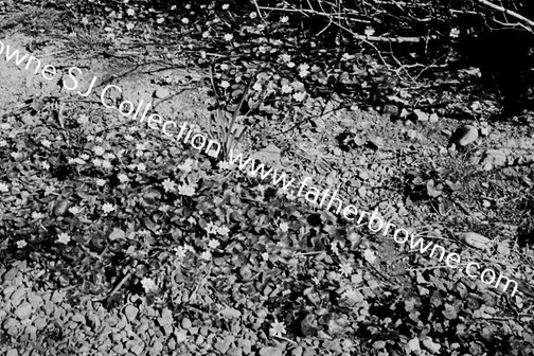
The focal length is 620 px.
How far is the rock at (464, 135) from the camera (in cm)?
344.1
